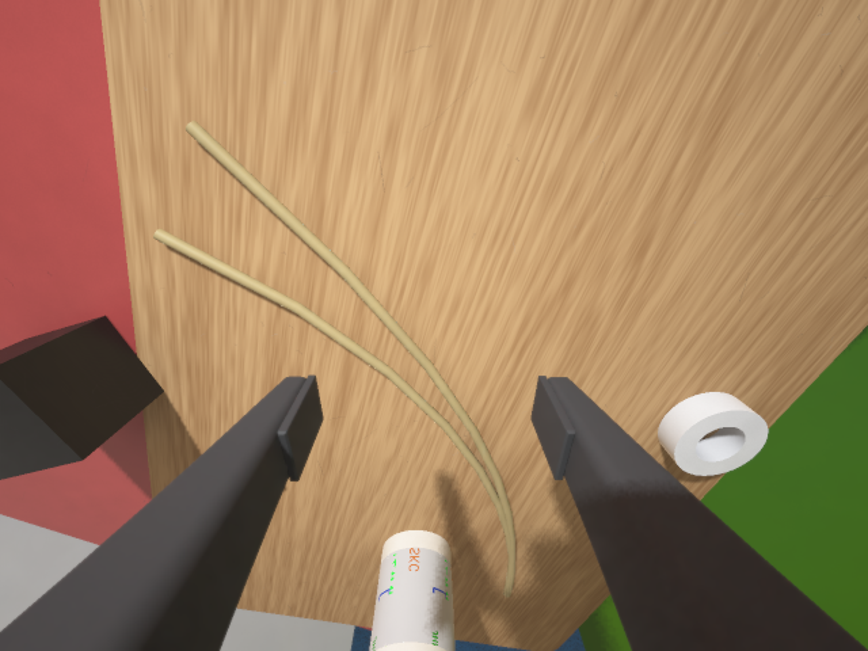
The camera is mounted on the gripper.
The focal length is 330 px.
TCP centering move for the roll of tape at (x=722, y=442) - 212 millimetres to the right, then 115 millimetres down
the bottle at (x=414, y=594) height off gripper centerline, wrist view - 226 millimetres down
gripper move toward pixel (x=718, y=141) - 144 millimetres to the right, then 77 millimetres up, then 100 millimetres forward
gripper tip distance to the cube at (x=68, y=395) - 205 millimetres
